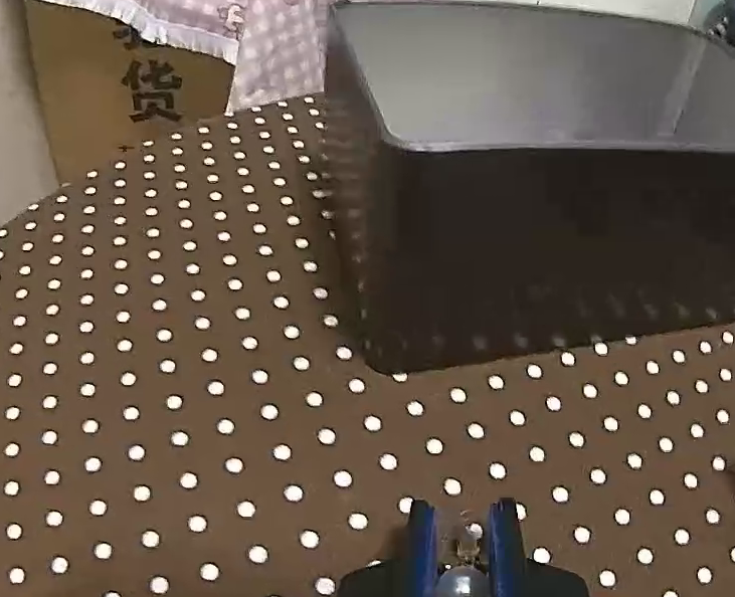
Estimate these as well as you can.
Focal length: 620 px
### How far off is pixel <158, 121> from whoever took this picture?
Approximately 90.0 cm.

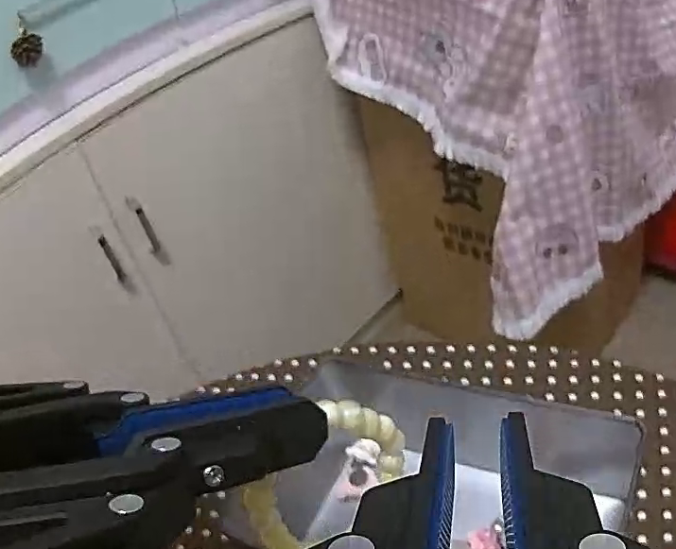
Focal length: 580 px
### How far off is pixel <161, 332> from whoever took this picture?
Approximately 93.1 cm.

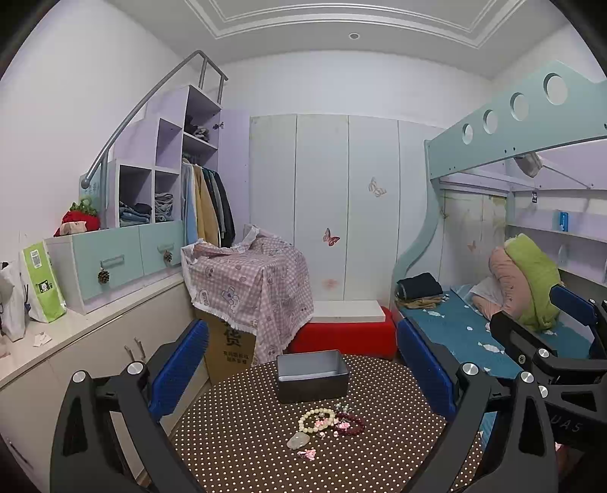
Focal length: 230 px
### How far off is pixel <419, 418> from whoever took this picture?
Approximately 33.5 cm.

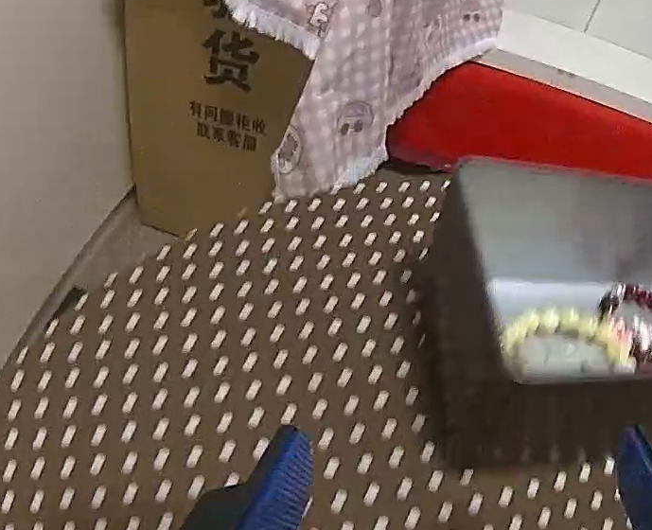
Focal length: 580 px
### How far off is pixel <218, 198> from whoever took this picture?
Approximately 112.2 cm.

